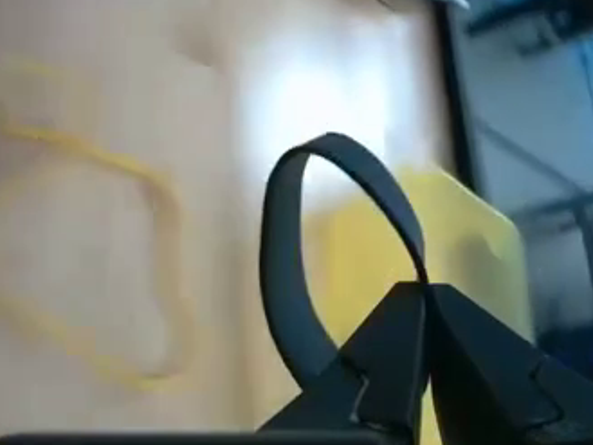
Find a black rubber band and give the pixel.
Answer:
(291,236)

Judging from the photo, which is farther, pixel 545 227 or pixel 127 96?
pixel 545 227

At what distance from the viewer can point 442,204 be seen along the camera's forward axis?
325mm

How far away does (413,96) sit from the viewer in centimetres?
44.1

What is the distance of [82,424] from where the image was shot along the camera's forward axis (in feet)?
0.673

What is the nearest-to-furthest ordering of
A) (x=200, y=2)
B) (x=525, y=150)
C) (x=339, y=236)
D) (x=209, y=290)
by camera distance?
(x=209, y=290) → (x=200, y=2) → (x=339, y=236) → (x=525, y=150)

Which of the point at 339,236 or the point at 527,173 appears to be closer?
the point at 339,236

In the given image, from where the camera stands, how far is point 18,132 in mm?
212

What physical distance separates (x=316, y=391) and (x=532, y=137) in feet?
11.439

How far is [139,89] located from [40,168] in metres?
0.058

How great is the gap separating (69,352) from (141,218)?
5.7cm

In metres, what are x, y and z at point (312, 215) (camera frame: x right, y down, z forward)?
(0.010, -0.004, 0.318)

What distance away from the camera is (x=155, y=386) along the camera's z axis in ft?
0.748

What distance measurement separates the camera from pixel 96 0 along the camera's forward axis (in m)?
0.247

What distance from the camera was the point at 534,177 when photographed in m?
3.129

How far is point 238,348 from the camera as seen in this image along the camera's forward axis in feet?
0.856

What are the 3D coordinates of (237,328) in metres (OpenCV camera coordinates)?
(-0.025, 0.046, 0.262)

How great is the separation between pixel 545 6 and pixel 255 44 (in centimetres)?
151.8
